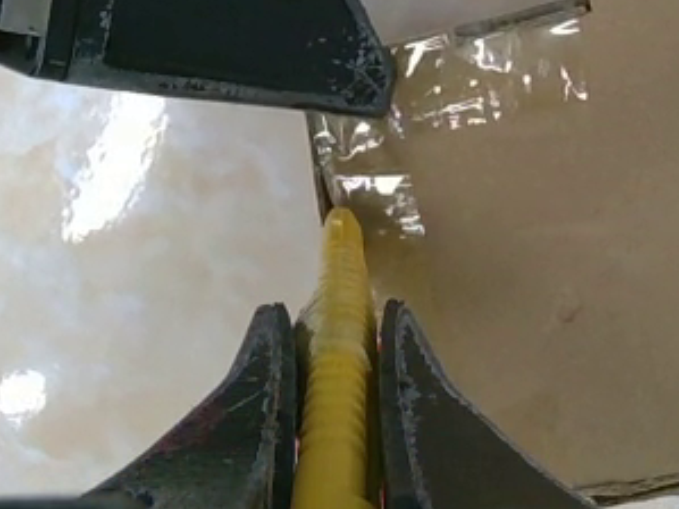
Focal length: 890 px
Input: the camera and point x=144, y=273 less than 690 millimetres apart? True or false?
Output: true
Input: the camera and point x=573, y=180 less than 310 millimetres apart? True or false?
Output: true
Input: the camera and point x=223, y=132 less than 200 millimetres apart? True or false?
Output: false
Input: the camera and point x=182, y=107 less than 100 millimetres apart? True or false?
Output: false
